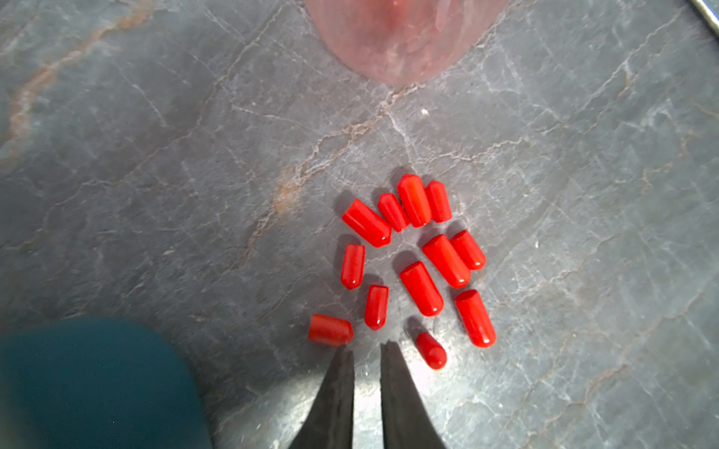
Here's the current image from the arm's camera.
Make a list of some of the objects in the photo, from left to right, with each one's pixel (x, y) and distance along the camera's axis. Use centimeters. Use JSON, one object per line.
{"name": "red rubber cap", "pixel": [332, 331], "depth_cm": 11.1}
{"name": "red rubber cap", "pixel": [352, 272], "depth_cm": 11.0}
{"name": "red rubber cap", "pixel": [370, 226], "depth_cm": 11.1}
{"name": "red rubber cap", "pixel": [376, 305], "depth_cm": 11.1}
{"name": "red rubber cap", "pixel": [390, 208], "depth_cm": 11.3}
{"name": "translucent pink container", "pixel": [392, 42], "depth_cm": 12.1}
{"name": "red rubber cap", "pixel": [411, 191], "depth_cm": 11.3}
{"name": "red rubber cap", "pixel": [415, 277], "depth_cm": 11.2}
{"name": "red rubber cap", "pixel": [435, 191], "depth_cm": 11.6}
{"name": "red rubber cap", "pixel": [435, 356], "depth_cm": 10.6}
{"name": "red rubber cap", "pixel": [439, 250], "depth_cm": 11.3}
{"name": "red rubber cap", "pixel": [464, 243], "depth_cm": 11.5}
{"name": "red rubber cap", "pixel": [479, 328], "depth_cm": 11.3}

